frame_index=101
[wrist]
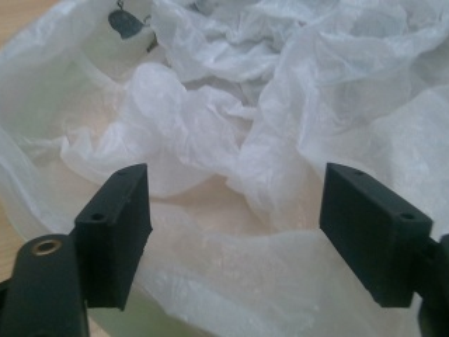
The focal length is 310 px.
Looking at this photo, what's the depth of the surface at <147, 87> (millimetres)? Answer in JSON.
{"answer_mm": 163}
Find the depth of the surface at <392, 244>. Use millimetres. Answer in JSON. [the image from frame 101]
{"answer_mm": 73}
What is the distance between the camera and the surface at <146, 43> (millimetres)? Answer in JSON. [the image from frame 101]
{"answer_mm": 201}
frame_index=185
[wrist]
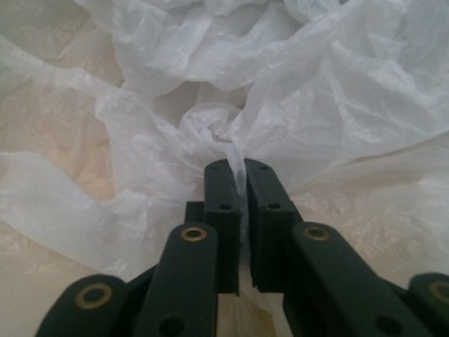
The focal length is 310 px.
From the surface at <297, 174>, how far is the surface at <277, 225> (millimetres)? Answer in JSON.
{"answer_mm": 58}
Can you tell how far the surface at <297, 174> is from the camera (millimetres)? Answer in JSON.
{"answer_mm": 134}
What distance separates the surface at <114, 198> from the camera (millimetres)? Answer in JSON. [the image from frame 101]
{"answer_mm": 77}
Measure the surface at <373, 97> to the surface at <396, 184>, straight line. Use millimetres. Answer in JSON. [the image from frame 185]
{"answer_mm": 40}
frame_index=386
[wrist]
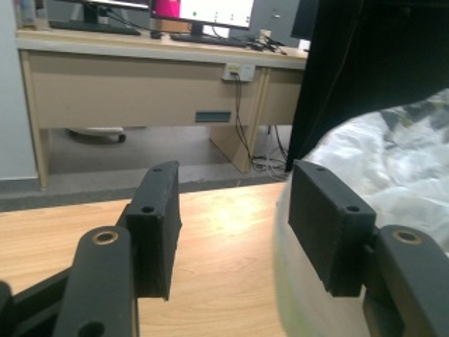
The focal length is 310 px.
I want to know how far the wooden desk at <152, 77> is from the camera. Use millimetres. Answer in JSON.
{"answer_mm": 1430}
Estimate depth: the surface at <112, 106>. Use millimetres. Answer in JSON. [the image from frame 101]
{"answer_mm": 187}
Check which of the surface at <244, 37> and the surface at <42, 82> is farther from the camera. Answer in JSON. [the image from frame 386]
{"answer": "surface at <244, 37>"}
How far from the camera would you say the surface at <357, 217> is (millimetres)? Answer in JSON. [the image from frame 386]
{"answer_mm": 74}
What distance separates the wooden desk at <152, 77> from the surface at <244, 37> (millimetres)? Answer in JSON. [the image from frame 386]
{"answer_mm": 791}
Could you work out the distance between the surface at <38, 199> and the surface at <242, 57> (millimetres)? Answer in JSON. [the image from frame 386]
{"answer_mm": 1212}
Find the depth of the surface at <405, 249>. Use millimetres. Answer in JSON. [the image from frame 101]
{"answer_mm": 73}
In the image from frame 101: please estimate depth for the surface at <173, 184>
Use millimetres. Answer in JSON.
{"answer_mm": 156}
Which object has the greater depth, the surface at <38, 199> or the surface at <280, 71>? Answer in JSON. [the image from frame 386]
{"answer": "surface at <280, 71>"}
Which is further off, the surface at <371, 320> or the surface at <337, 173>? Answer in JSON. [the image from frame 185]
{"answer": "surface at <337, 173>"}
